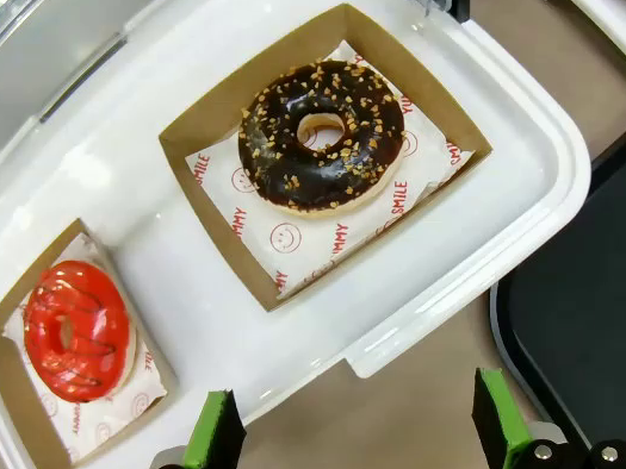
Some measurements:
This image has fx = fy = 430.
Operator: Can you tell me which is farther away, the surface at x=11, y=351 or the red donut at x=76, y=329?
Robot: The surface at x=11, y=351
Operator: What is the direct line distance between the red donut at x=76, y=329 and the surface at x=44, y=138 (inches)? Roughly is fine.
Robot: 7 inches
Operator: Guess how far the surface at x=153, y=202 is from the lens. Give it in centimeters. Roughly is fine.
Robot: 27 centimeters
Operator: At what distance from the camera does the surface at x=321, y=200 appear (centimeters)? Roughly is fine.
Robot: 22 centimeters
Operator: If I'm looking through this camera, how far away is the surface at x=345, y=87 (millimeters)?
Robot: 224 millimeters
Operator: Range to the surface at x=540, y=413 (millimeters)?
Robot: 201 millimeters
